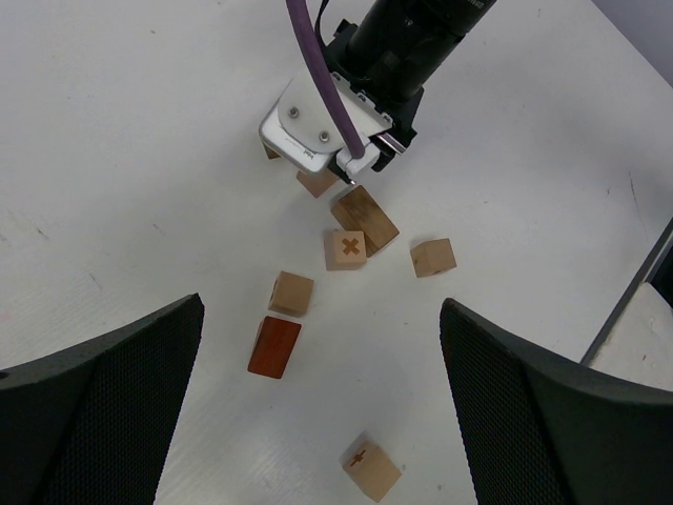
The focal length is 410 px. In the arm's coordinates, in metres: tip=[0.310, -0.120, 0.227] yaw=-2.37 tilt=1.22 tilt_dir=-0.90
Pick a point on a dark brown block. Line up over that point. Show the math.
Dark brown block: pixel (277, 336)
Going straight down, the gripper lands at: (262, 351)
Error right in the picture ≈ 0.010 m
Error up in the picture ≈ 0.011 m
Picture right, in the arm's axes = (cos(yaw), sin(yaw)) = (cos(-2.37), sin(-2.37)) = (-0.717, -0.697)
Picture up, in the arm's axes = (-sin(yaw), cos(yaw)) = (0.697, -0.717)
Move = error right × picture right + error up × picture up = 0.010 × (-0.717, -0.697) + 0.011 × (0.697, -0.717) = (0.000, -0.015) m
Target = tip + move = (0.310, -0.120) + (0.000, -0.015) = (0.310, -0.135) m
Distance to move = √(0.000² + (-0.015)²) = 0.015 m
Already lined up (within 0.02 m)? 0.015 < 0.02, so yes
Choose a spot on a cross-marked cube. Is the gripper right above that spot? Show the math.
Cross-marked cube: pixel (344, 246)
Going straight down, the gripper lands at: (262, 351)
Error right in the picture ≈ 0.065 m
Error up in the picture ≈ 0.093 m
Picture right, in the arm's axes = (cos(yaw), sin(yaw)) = (cos(-2.37), sin(-2.37)) = (-0.717, -0.697)
Picture up, in the arm's axes = (-sin(yaw), cos(yaw)) = (0.697, -0.717)
Move = error right × picture right + error up × picture up = 0.065 × (-0.717, -0.697) + 0.093 × (0.697, -0.717) = (0.018, -0.112) m
Target = tip + move = (0.310, -0.120) + (0.018, -0.112) = (0.328, -0.232) m
Distance to move = √(0.018² + (-0.112)²) = 0.113 m
Lined up (within 0.02 m)? 0.113 ≥ 0.02, so no
